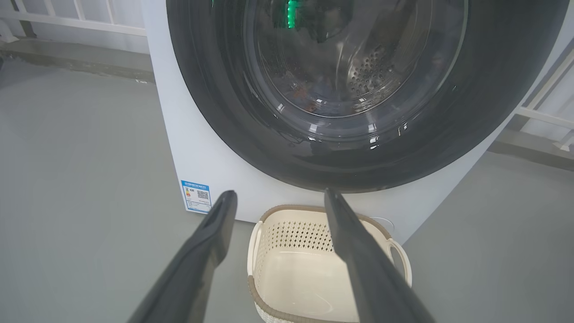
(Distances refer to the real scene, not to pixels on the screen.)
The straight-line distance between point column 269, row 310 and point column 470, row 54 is 455 millimetres.
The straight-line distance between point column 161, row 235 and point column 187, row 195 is 117 millimetres.
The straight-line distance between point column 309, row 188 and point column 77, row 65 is 1364 millimetres.
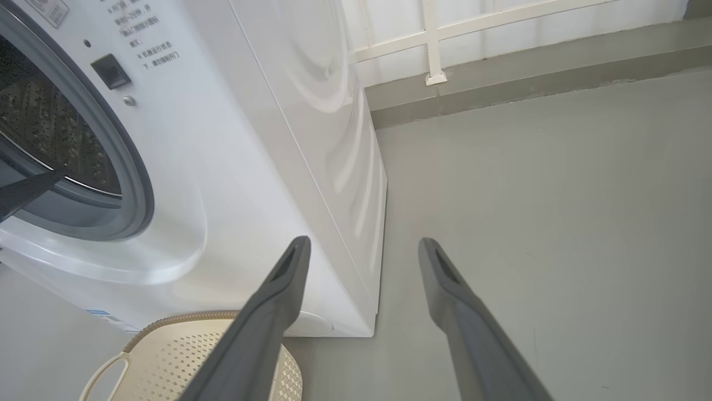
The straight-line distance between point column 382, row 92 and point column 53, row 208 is 870 millimetres.
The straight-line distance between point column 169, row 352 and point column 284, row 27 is 521 millimetres.
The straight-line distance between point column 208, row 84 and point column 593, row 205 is 622 millimetres.
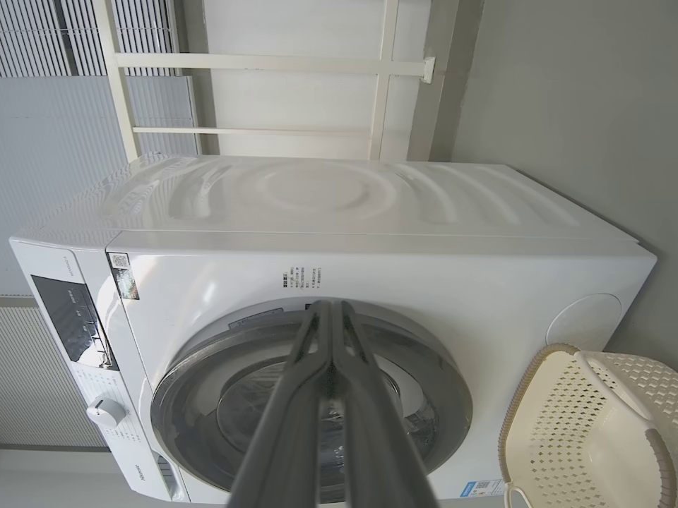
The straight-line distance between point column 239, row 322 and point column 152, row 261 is 122 millimetres.
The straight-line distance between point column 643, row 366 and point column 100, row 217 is 682 millimetres.
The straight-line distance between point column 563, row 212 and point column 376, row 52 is 756 millimetres.
